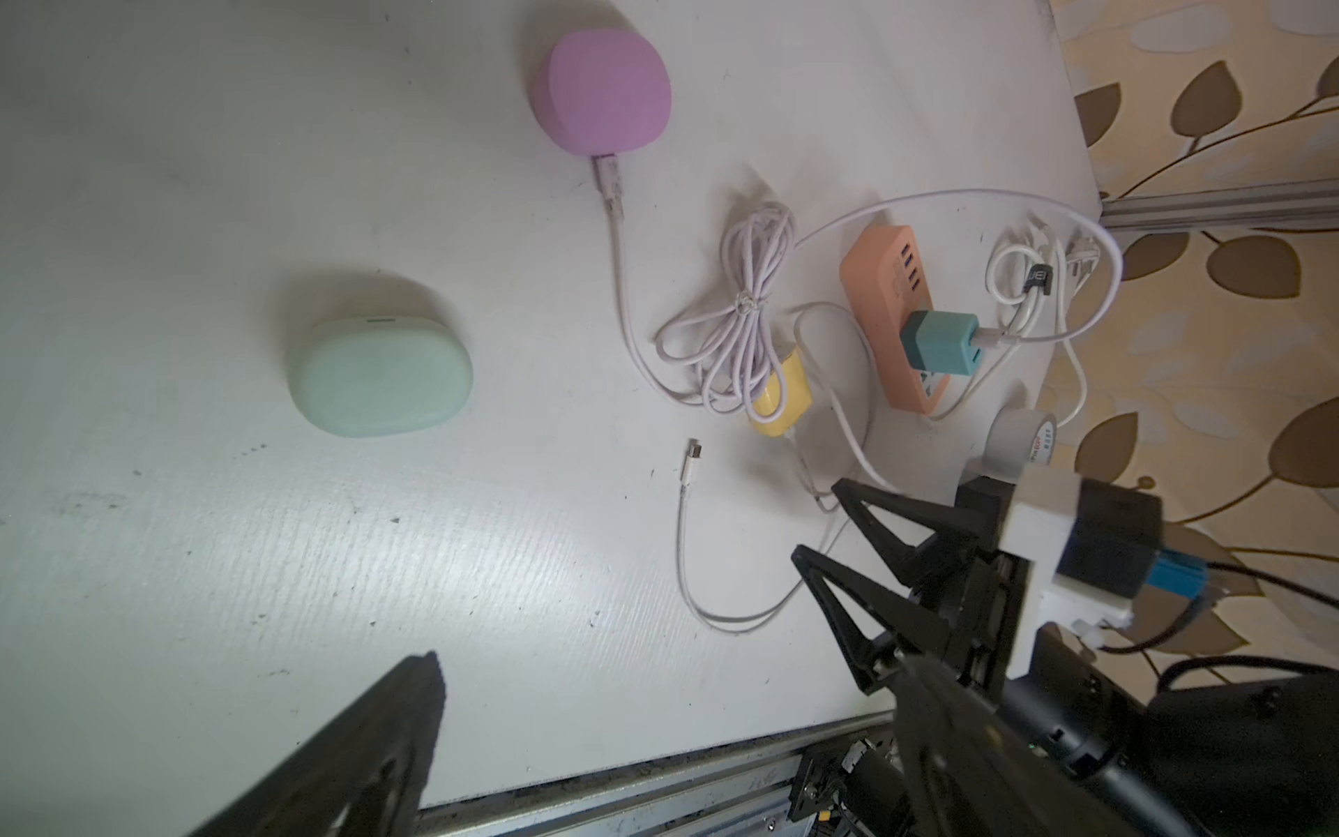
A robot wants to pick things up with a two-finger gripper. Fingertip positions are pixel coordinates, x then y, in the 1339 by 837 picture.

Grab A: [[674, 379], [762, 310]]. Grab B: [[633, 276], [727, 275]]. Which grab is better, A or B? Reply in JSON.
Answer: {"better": "A", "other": "finger_hits_object"}

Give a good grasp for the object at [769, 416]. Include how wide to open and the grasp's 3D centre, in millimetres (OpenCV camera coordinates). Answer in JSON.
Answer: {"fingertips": [[684, 380], [786, 342]], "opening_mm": 87, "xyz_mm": [45, -33, 292]}

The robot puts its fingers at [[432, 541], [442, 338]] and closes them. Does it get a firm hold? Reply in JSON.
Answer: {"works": false, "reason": "finger_hits_object"}

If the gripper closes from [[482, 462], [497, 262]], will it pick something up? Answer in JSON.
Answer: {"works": false, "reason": "slips"}

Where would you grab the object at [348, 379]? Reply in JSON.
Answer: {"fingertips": [[370, 285], [394, 450]]}

